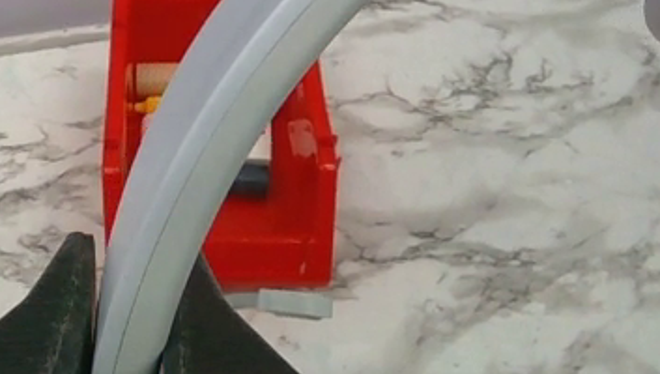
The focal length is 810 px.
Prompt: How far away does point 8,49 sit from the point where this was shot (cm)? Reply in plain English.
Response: Depth: 54.0 centimeters.

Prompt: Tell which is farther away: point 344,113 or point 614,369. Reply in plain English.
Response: Point 344,113 is the more distant one.

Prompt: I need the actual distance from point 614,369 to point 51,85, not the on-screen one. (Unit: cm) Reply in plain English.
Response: About 38.1 centimeters, straight-line.

